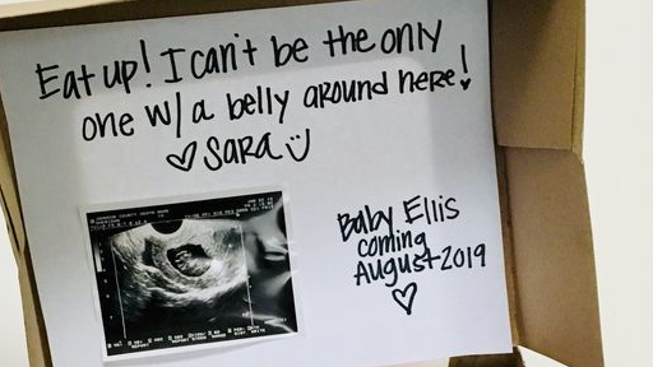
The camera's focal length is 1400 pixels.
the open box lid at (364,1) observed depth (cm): 74.1
